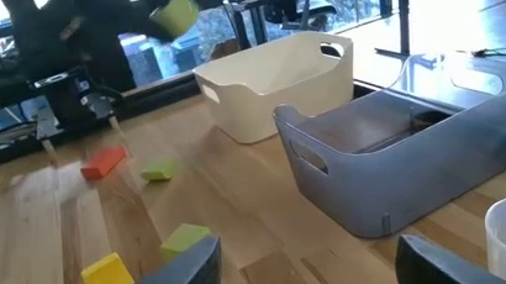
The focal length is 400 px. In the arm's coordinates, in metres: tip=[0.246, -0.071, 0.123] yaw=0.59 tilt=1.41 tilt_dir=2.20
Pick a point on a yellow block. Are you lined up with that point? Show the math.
Yellow block: at (107, 275)
Where the gripper would land if lowered straight down: below the picture
Error right in the picture ~ -0.166 m
Error up in the picture ~ 0.145 m
Picture right, in the arm's axes = (cos(yaw), sin(yaw)) = (cos(0.59), sin(0.59)) = (0.831, 0.556)
Picture up, in the arm's axes = (-sin(yaw), cos(yaw)) = (-0.556, 0.831)
Move = error right * picture right + error up * picture up = -0.166 * (0.831, 0.556) + 0.145 * (-0.556, 0.831) = (-0.219, 0.028) m
Target = tip + move = (0.246, -0.071) + (-0.219, 0.028) = (0.027, -0.043) m
Length of the move = sqrt((-0.219)**2 + 0.028**2) = 0.221 m
Lined up (within 0.02 m)? 0.221 >= 0.02, so no
